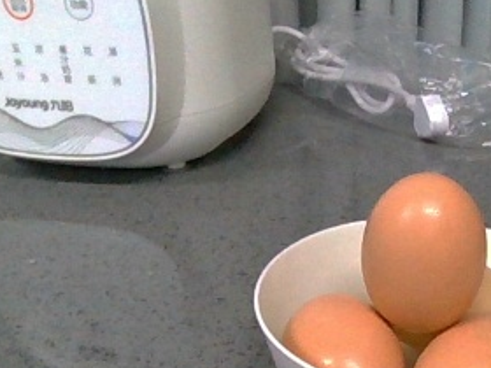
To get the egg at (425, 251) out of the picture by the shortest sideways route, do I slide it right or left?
Right
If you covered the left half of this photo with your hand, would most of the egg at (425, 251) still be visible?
Yes
